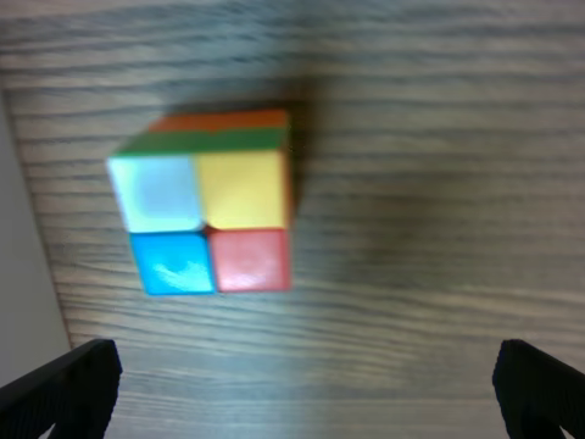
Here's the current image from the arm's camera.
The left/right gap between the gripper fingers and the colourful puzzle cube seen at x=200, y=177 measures 2.9 centimetres to the left.
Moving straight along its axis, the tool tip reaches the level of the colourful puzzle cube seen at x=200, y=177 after 3.5 centimetres.
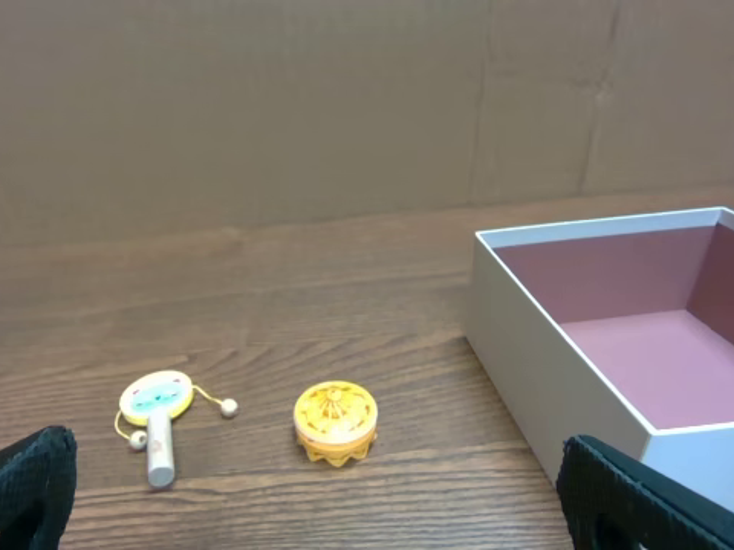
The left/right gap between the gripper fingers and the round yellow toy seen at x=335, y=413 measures 1.0 centimetres to the right.
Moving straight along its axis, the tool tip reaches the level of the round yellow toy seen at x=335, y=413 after 16.6 centimetres.
